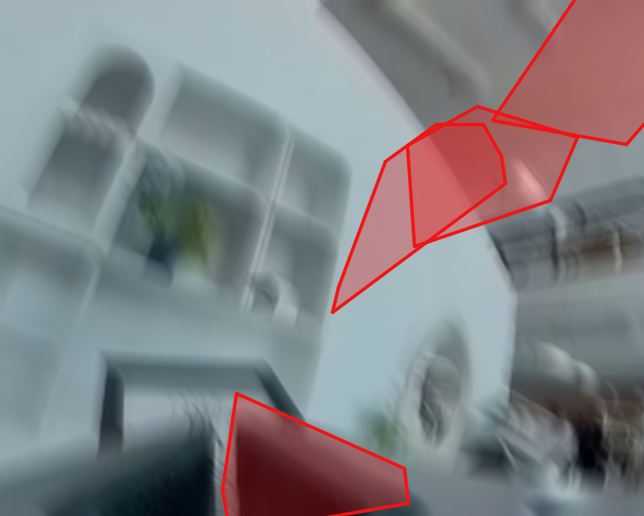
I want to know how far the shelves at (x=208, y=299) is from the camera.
916 millimeters
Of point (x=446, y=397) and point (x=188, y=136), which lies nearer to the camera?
point (x=188, y=136)
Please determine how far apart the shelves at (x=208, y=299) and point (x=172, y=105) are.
723 millimeters
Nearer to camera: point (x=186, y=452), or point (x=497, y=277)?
point (x=186, y=452)
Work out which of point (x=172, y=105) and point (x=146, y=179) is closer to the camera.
point (x=146, y=179)
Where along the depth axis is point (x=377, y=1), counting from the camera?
4622 millimeters
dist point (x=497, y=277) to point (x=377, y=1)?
4613 millimeters
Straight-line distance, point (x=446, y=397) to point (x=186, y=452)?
2109 millimeters
